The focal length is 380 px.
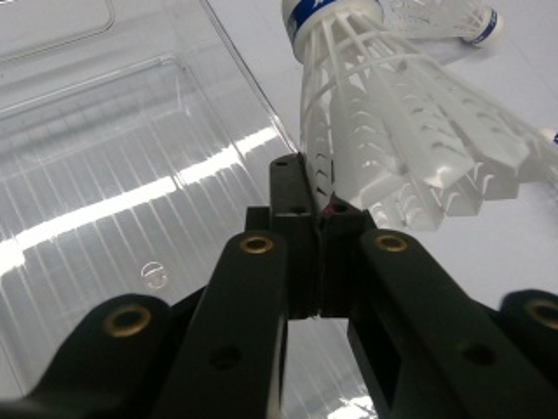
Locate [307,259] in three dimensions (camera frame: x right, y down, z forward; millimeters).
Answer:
(7, 12, 89)

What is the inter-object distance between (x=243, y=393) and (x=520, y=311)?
0.048 m

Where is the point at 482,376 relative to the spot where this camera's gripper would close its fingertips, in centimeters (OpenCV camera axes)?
(2.1, 2.7, -5.8)

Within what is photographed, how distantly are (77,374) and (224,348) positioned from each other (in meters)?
0.020

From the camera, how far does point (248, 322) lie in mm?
61

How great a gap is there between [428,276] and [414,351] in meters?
0.017

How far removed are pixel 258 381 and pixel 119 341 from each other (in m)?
0.023

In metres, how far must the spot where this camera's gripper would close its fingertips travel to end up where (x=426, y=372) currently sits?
0.062

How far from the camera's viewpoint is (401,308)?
64 mm

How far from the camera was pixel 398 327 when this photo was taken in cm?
6.4

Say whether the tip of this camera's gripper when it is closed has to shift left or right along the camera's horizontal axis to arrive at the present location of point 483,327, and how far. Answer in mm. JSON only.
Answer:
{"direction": "right", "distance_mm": 26}

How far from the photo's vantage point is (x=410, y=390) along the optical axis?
6.0cm

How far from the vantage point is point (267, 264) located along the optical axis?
2.95 inches

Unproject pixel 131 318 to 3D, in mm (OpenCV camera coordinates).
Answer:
(-25, 18, 63)

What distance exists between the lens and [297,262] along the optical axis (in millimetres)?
89

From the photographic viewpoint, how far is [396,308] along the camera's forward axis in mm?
65

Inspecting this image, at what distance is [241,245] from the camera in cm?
8.1

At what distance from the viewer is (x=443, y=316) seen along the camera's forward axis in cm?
6.1

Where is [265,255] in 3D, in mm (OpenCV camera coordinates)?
(-3, 9, 78)
